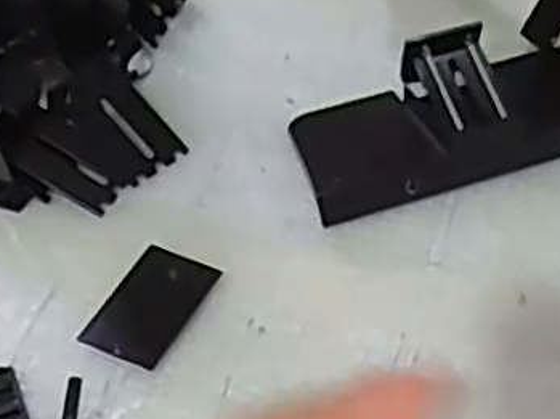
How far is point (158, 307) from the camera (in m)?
0.403
